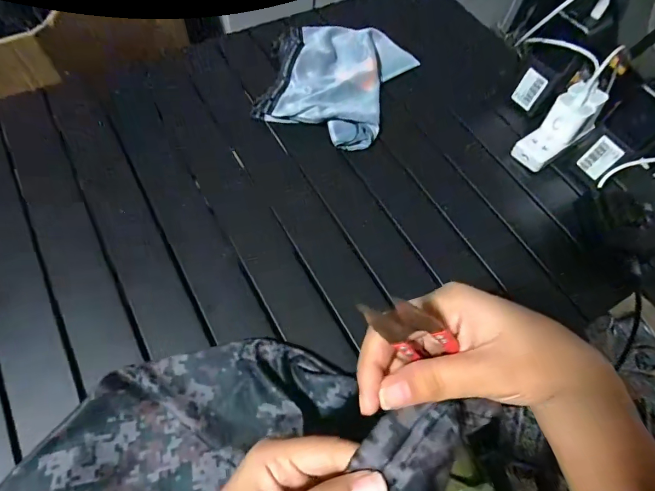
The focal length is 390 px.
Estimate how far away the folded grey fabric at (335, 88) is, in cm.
54.0
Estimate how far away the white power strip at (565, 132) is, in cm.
49.2
